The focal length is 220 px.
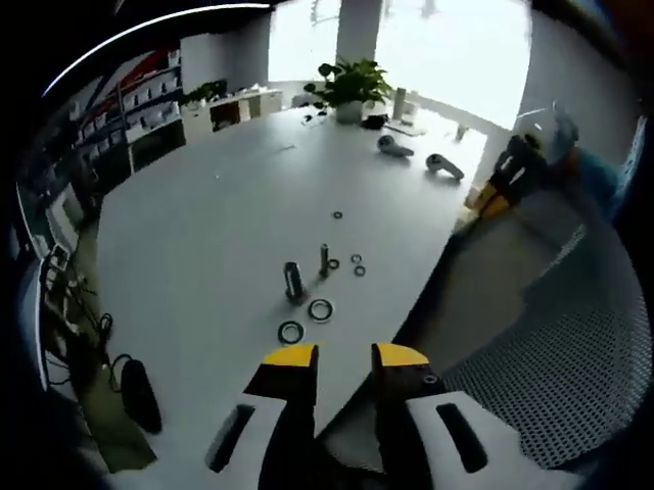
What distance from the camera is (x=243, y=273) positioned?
1.048 feet

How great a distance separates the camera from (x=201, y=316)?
260 mm

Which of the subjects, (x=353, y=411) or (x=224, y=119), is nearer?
(x=353, y=411)

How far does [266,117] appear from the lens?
1033 millimetres

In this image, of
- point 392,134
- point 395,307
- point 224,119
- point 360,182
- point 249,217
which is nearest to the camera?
point 395,307

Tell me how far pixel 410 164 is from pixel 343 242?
42.0cm

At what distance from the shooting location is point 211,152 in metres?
0.680

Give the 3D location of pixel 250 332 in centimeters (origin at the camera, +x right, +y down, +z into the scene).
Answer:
(-12.0, 11.1, 25.6)

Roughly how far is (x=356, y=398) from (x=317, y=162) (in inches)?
22.81

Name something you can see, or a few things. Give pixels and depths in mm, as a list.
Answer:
- potted plant [351,87]: 784 mm
- thicker metal cylinder [292,281]: 258 mm
- white table [204,225]: 393 mm
- thin threaded stud [324,259]: 300 mm

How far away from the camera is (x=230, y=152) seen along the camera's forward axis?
0.663 m

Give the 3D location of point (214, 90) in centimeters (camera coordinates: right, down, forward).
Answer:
(-201.3, -251.7, 228.8)

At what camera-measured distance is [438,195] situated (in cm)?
51.3

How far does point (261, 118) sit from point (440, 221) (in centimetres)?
112.1

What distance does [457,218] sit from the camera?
45.0 cm

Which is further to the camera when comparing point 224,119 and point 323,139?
point 224,119

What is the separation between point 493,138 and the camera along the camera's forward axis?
167.2 cm

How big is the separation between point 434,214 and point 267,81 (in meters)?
4.421
